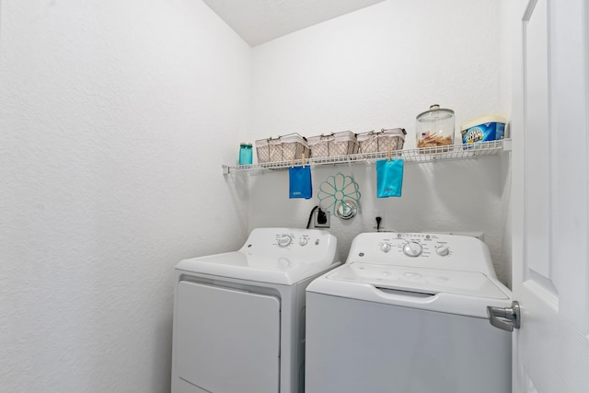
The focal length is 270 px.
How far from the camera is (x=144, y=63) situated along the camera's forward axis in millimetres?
1351

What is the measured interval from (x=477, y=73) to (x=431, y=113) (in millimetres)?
392

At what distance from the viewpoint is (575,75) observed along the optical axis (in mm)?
385

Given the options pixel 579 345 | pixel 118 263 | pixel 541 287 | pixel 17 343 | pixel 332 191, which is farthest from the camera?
pixel 332 191

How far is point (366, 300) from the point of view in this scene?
898 millimetres

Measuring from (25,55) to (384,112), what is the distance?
1.69 metres

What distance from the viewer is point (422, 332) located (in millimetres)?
819

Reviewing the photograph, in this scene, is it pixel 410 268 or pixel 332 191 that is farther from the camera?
pixel 332 191

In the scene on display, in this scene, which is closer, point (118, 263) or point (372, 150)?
point (118, 263)

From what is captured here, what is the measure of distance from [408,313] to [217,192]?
4.45 feet

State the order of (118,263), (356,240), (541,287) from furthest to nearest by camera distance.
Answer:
(356,240) → (118,263) → (541,287)

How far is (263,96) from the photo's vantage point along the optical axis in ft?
6.99

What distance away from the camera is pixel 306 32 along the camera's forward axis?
6.53 ft

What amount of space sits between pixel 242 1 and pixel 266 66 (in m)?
0.48

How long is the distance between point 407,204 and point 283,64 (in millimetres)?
1390

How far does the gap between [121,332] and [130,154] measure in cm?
83

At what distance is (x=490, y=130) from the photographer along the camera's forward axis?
1.17 metres

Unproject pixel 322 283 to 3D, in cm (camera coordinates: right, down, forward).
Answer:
(10, 32, 99)

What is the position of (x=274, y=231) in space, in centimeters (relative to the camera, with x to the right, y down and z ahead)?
(-12, 22, 165)

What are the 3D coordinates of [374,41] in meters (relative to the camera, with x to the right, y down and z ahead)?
(0.52, -1.01, 1.74)

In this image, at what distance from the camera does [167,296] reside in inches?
56.6

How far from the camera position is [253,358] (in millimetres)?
1051
